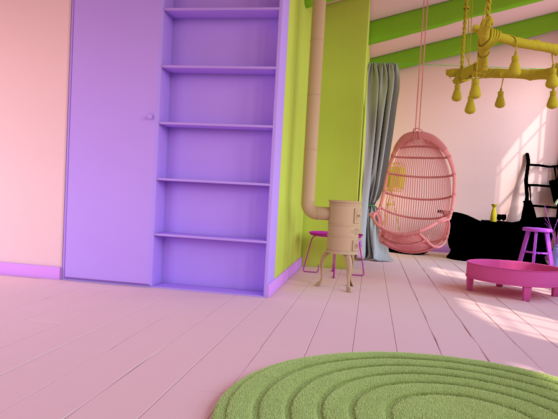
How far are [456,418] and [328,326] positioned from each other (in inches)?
63.1

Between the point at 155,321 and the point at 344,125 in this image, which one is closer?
the point at 155,321

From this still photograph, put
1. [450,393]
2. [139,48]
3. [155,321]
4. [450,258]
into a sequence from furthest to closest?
1. [450,258]
2. [139,48]
3. [155,321]
4. [450,393]

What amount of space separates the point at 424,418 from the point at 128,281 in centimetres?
322

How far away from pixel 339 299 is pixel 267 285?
634 millimetres

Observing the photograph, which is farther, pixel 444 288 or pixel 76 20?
pixel 444 288

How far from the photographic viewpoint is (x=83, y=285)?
460 cm

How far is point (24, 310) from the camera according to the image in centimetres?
361

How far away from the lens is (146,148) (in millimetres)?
4649

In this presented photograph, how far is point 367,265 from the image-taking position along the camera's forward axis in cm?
714

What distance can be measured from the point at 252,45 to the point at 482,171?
6.00 m

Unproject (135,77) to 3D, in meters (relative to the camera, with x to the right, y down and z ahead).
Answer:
(-1.21, -1.11, 4.65)

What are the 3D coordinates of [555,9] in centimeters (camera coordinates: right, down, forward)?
(435, -315, 885)

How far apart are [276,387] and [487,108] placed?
27.2 ft

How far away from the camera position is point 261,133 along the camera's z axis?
187 inches

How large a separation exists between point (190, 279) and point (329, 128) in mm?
2717

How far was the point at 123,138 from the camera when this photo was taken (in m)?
4.68

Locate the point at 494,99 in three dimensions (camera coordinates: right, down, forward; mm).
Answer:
(3617, -1842, 9387)

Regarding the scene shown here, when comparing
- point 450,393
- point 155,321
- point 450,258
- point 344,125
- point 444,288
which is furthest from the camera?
point 450,258

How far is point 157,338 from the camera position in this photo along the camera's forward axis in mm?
3133

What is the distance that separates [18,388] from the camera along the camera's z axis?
226 centimetres

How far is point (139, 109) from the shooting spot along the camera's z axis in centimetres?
465
